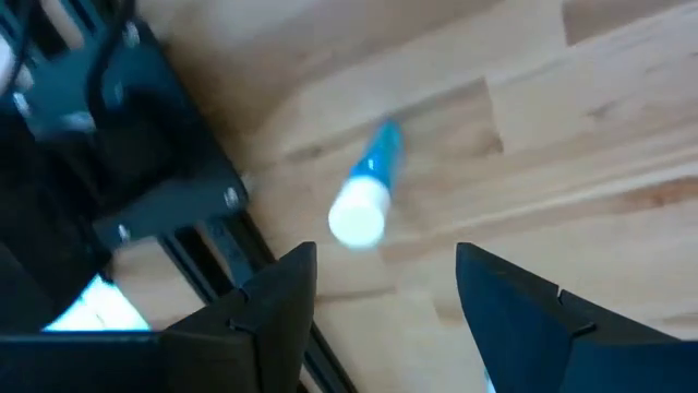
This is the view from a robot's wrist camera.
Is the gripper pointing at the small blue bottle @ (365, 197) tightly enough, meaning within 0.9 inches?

Yes

